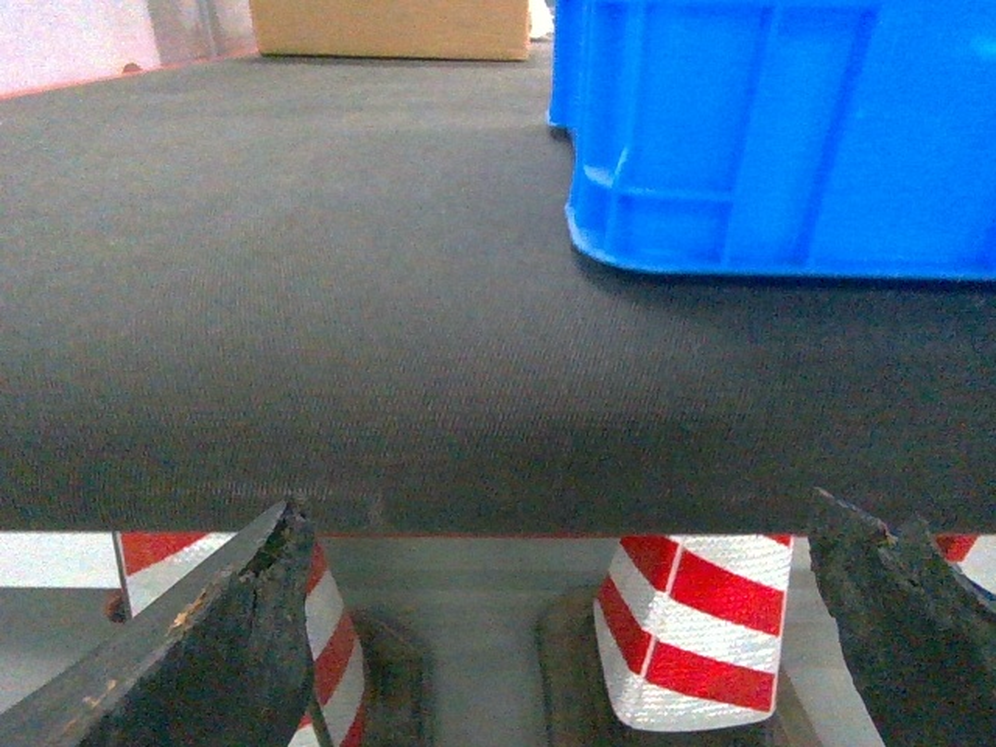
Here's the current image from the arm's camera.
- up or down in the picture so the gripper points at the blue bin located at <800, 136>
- up
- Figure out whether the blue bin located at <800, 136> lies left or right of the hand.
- right
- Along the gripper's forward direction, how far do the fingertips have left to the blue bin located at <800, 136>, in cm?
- 15.6 centimeters
